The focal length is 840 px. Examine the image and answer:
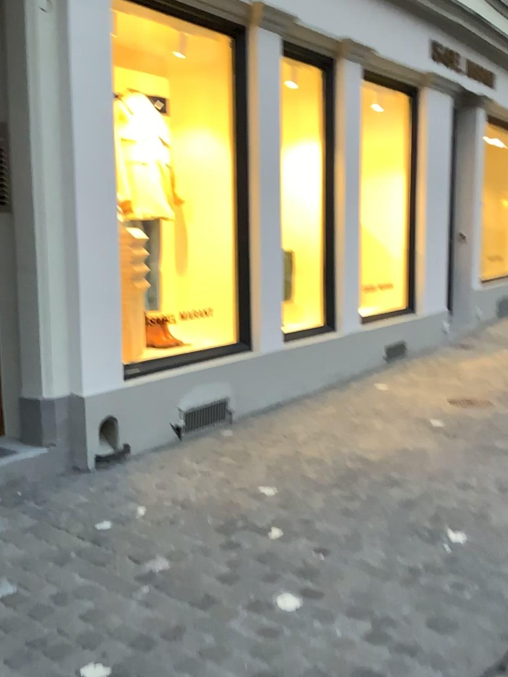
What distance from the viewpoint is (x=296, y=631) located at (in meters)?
2.76

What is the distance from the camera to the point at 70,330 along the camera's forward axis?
445 cm

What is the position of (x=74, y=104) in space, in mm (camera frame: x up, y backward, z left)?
(1182, -4312, 906)

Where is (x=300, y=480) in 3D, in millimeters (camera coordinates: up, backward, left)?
(-725, -4260, -235)

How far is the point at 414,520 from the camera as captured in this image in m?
3.73

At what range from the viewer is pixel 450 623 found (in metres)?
2.80

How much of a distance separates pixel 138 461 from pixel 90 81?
202 cm

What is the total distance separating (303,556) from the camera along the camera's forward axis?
11.0ft

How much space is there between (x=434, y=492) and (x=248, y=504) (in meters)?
0.93

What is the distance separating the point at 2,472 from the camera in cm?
415

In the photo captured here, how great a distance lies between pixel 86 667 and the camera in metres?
2.56

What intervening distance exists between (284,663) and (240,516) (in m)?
1.24

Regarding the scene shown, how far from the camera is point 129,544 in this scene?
11.4 ft

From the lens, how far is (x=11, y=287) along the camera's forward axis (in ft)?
14.8

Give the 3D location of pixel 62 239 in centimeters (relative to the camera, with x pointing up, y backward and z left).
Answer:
(51, -439, 99)
